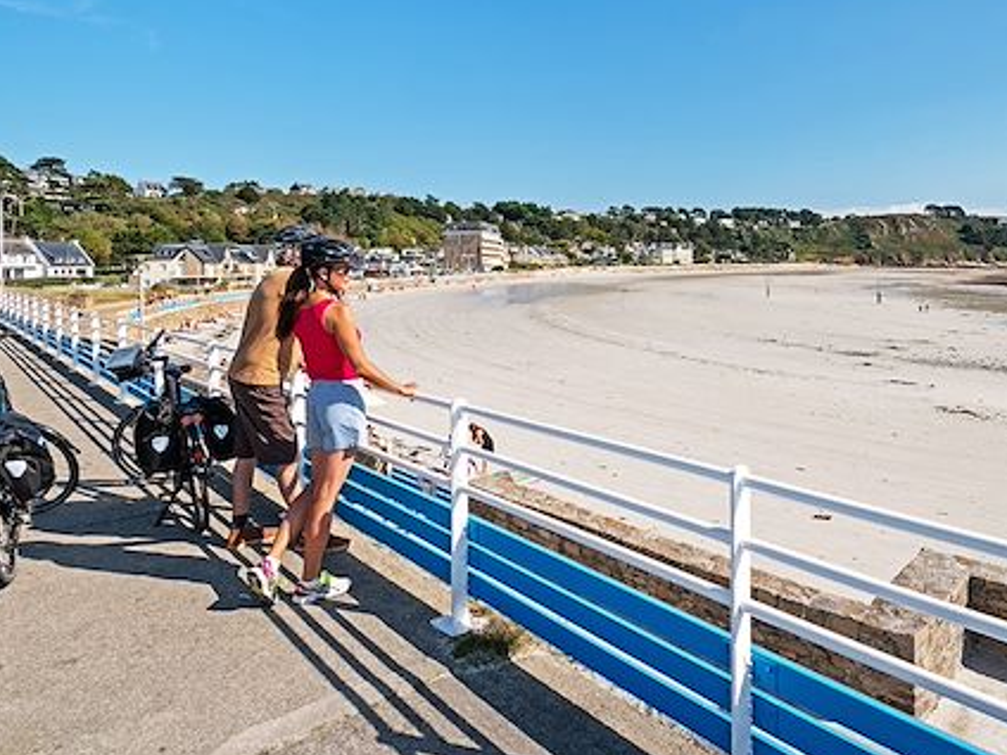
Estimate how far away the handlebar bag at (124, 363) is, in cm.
655.5
